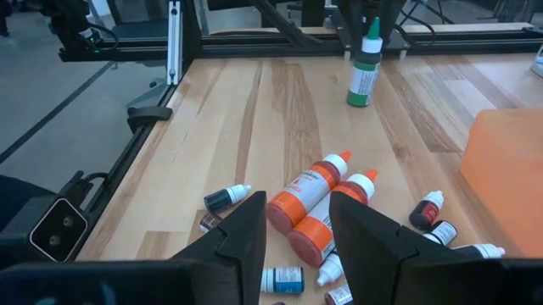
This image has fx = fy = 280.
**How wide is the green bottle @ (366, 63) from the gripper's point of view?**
34 mm

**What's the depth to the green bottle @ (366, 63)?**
369 mm

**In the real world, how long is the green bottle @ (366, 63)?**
115 mm

